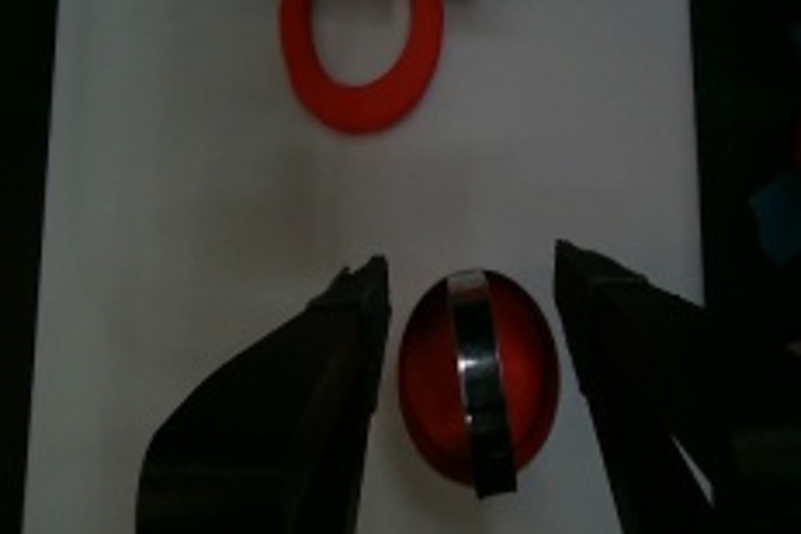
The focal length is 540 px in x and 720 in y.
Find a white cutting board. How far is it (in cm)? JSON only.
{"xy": [195, 206], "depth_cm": 21.3}
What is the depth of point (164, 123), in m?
0.217
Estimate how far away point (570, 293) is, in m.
0.133
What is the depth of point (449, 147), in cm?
21.1
